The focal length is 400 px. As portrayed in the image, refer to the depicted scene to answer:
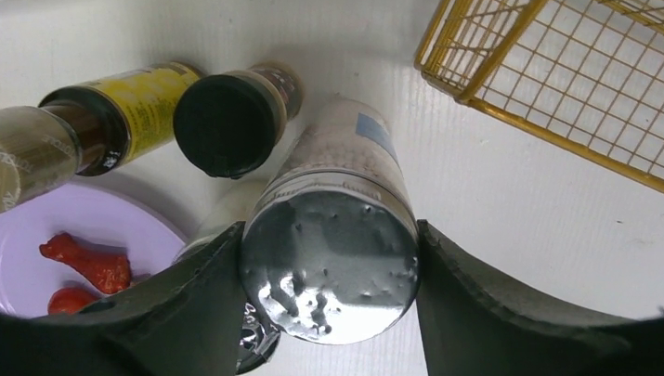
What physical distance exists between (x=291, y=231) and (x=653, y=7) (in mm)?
252

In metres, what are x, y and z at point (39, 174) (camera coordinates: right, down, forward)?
(-0.089, -0.004, 0.122)

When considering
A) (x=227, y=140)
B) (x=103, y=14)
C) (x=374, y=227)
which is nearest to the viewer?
(x=374, y=227)

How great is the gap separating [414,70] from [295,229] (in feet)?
0.553

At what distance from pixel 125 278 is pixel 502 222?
271 mm

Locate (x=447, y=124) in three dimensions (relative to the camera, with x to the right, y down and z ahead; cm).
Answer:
(7.4, -4.1, 25.6)

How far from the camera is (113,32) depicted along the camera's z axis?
9.65 inches

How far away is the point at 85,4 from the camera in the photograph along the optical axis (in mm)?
240

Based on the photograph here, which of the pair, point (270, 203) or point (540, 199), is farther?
point (540, 199)

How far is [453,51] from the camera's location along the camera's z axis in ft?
0.767

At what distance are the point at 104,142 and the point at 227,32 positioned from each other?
4.72 inches

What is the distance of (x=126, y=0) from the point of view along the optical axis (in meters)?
0.238

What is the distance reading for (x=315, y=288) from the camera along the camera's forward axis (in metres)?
0.116

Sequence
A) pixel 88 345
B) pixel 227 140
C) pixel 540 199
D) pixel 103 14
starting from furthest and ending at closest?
pixel 540 199, pixel 103 14, pixel 227 140, pixel 88 345

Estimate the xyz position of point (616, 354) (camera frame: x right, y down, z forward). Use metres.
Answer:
(0.031, 0.018, 0.044)

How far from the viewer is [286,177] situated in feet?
0.407

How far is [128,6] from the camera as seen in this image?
24.0cm

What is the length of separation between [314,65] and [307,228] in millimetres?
160

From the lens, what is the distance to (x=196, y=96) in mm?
152

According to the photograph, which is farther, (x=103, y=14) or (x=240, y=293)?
(x=103, y=14)

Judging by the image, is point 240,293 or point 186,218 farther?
point 186,218

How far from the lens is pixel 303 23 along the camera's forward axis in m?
0.238

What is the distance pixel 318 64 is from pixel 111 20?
129mm
